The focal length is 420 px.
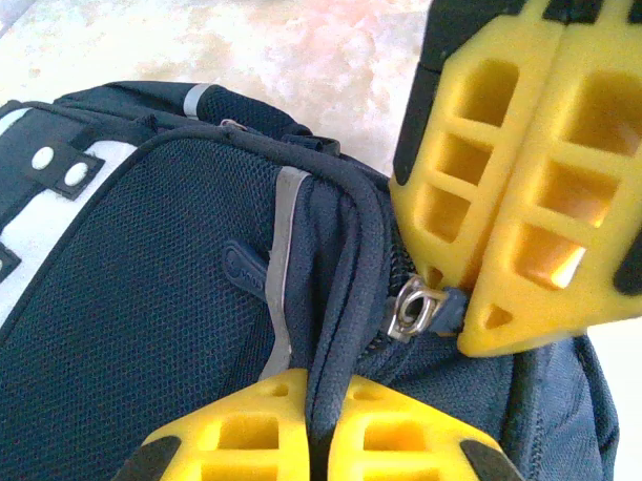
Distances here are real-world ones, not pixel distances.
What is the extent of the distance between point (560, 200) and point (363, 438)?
0.050m

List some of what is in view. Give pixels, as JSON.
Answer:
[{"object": "ring", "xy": [412, 309]}]

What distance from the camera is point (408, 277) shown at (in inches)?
3.45

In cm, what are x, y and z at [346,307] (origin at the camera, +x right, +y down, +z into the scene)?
(0.5, 1.3, 7.9)

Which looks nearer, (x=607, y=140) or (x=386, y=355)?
(x=607, y=140)

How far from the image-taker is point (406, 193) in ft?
0.292

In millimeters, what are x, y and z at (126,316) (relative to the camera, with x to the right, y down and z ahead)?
(-63, 25, 132)

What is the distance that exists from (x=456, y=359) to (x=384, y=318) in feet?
0.078

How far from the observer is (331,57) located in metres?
0.371

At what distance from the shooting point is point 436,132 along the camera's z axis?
8.0 cm

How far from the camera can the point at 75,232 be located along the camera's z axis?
15.0 centimetres

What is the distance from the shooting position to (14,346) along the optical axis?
145 millimetres

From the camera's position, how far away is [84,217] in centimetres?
15.0

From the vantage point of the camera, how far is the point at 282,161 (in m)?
0.112

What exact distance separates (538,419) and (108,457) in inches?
4.66

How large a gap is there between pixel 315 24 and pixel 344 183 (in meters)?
0.355

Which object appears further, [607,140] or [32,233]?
[32,233]

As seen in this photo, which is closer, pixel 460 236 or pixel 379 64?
pixel 460 236
